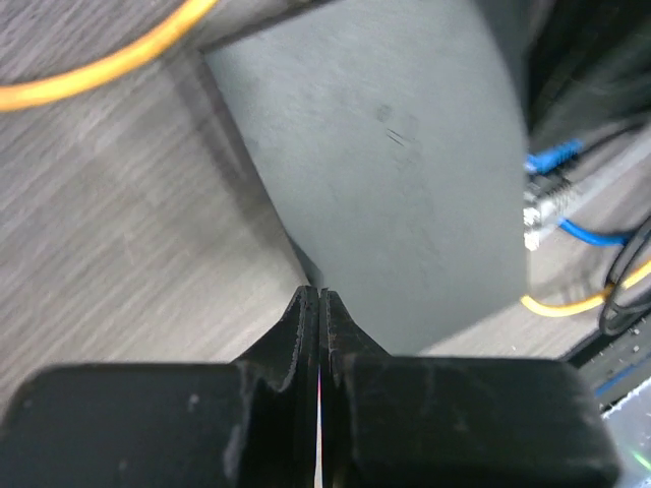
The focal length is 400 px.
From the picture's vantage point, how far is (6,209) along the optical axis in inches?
5.02

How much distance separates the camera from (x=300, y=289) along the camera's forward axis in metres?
0.141

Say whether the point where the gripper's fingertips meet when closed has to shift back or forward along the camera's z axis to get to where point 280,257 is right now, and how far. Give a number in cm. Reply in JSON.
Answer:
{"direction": "forward", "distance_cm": 2.5}

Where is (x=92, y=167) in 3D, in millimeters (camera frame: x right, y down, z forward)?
(-77, -26, 130)

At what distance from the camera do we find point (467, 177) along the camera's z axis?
0.500 ft

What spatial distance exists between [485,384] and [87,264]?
151 millimetres

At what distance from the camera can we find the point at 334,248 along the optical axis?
148 mm

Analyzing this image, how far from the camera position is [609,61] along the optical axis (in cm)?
11.3

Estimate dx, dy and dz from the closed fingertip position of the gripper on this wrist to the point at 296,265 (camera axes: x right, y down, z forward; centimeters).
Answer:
(-1.0, -0.9, 3.0)

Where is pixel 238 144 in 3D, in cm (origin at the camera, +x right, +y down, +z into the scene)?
(-3.2, -3.6, 14.3)

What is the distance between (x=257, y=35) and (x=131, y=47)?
0.039 meters

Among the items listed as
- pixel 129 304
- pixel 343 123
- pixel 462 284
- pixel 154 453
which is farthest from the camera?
pixel 462 284

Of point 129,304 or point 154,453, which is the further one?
point 129,304

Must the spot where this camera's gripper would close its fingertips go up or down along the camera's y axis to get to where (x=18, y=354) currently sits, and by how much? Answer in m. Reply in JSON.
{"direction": "down", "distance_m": 0.024}

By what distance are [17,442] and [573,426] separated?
43 millimetres

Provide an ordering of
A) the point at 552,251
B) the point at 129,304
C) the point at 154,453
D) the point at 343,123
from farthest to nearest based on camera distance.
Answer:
the point at 552,251, the point at 129,304, the point at 343,123, the point at 154,453

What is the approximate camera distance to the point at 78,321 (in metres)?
0.156

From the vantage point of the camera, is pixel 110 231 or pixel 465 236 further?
pixel 465 236

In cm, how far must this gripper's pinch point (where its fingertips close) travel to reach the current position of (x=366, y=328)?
3.9

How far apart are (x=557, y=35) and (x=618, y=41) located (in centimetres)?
2.7

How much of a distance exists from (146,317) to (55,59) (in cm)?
9.8

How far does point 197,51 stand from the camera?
12.4 cm

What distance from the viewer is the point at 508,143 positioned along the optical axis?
15.0 cm

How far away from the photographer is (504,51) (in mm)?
130

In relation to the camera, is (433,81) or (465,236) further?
(465,236)

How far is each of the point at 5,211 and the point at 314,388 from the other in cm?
11.8

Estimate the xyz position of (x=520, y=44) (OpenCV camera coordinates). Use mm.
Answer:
(64, -67, 131)
